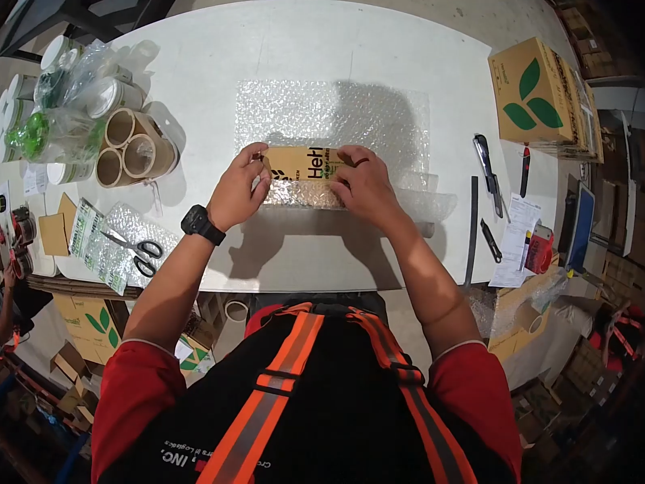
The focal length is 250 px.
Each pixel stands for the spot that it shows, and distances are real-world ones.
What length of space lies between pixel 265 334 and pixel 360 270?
28.0 centimetres

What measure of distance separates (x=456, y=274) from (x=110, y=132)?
0.911 m

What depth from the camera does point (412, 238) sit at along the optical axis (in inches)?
13.45

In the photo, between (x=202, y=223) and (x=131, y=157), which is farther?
(x=131, y=157)

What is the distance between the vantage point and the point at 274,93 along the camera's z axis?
0.453 m

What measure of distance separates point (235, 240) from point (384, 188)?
337 millimetres

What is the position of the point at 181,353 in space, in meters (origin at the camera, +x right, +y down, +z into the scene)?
(-0.466, 0.375, 0.669)

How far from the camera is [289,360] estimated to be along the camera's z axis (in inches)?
10.22

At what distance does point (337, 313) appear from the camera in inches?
14.66

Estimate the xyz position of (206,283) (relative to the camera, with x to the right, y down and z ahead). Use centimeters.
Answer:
(-27.3, 9.9, 53.7)

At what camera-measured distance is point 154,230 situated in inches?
19.45

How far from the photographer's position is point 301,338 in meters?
0.301

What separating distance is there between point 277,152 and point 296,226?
186mm

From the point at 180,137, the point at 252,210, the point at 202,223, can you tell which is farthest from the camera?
the point at 180,137

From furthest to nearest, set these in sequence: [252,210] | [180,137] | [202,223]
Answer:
1. [180,137]
2. [252,210]
3. [202,223]

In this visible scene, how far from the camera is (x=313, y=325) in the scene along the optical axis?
33.1 cm

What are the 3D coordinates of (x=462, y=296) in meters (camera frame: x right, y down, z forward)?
(0.208, 0.078, 0.318)

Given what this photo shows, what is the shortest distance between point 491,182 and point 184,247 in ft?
2.380

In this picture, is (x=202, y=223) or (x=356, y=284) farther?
(x=356, y=284)

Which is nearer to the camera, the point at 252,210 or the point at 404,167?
the point at 252,210

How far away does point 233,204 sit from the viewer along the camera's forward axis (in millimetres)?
335

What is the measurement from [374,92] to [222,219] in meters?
0.431

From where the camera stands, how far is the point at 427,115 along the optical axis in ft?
1.670
